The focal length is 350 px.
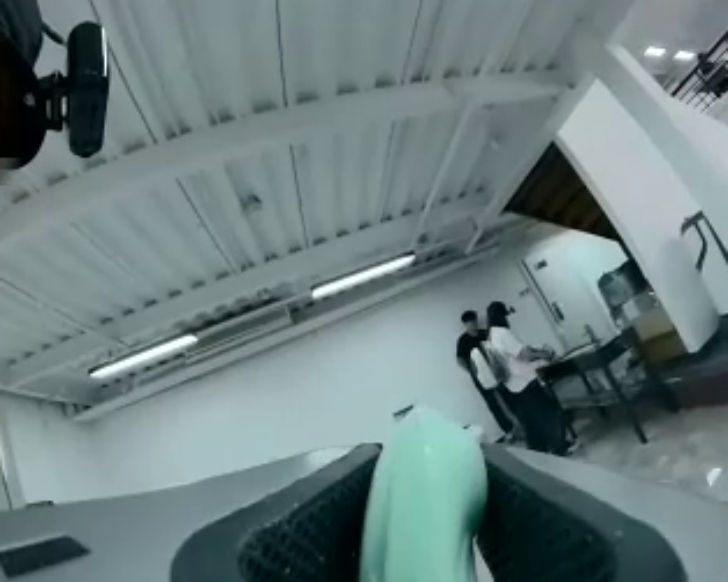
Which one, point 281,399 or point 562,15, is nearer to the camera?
point 562,15

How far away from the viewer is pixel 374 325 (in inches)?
184.50

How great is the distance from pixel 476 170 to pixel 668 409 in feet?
9.453

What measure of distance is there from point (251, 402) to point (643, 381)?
14.006 feet

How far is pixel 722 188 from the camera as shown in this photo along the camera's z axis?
1380 mm

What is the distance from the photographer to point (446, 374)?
4553 mm

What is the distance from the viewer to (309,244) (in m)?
3.400

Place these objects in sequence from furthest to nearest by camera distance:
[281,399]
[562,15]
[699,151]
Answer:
[281,399], [562,15], [699,151]

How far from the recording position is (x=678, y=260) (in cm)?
218.4

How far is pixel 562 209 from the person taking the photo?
3.842 metres

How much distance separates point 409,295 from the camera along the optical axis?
15.899 ft

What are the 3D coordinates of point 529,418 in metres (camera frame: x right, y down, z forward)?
(1.581, 1.271, 3.062)

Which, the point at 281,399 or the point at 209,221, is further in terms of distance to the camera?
the point at 281,399

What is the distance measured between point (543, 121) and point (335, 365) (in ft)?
11.913

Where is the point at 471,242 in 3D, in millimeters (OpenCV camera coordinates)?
(1365, -623, 4275)

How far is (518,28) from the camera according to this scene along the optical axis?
1.743 m

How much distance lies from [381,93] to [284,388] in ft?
11.817

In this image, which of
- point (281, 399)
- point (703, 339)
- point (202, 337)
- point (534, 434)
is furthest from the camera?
point (281, 399)

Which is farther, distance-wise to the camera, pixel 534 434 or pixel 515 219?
pixel 515 219

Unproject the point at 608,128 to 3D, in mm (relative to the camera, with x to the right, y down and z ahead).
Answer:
(2182, -1494, 2508)

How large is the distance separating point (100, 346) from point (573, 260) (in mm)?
5858

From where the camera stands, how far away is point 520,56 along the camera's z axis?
2.001 metres

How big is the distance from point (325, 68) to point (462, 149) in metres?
1.609
